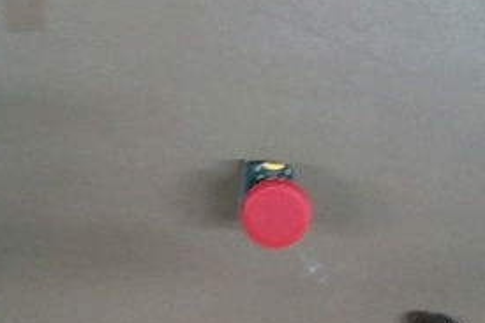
Operator: What's the range from the camera to the red button near (274, 205) in centimetres? No need to be exact. Use a full sentence.
Robot: The red button near (274, 205) appears at a camera distance of 37 centimetres.
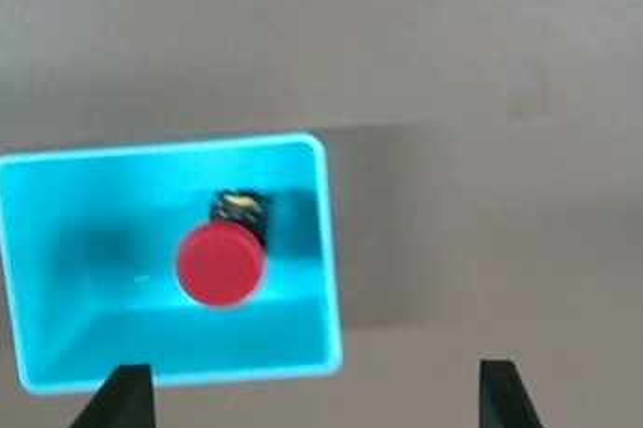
Operator: What's the range from the camera to the red button near (218, 261) in centimetres? No need to be exact. Use a full sentence.
Robot: The red button near (218, 261) appears at a camera distance of 31 centimetres.
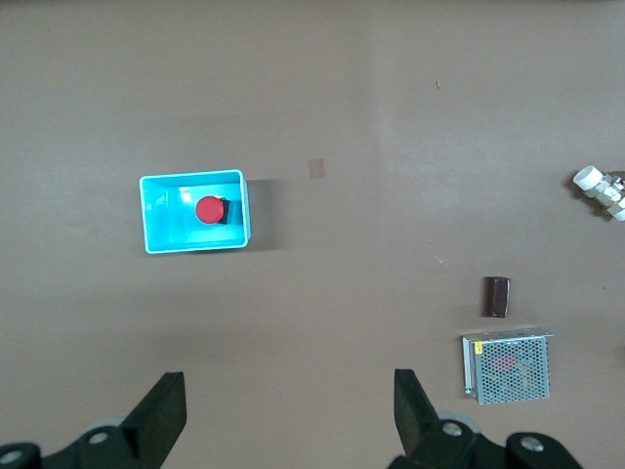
Operator: What's the range from the camera to the blue box near (170, 195) in centimetres? No need to be exact. Use a full sentence.
Robot: The blue box near (170, 195) appears at a camera distance of 59 centimetres.
